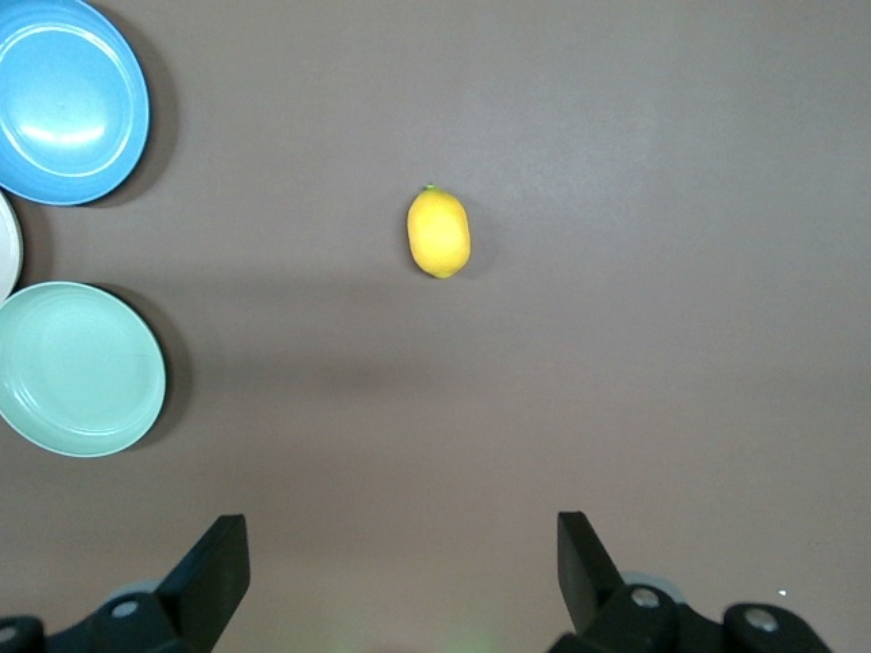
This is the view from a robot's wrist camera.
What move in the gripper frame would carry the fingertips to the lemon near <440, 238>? Right by 0.6 in, up by 4.2 in, forward by 14.0 in
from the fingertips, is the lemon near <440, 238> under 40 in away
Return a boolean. True
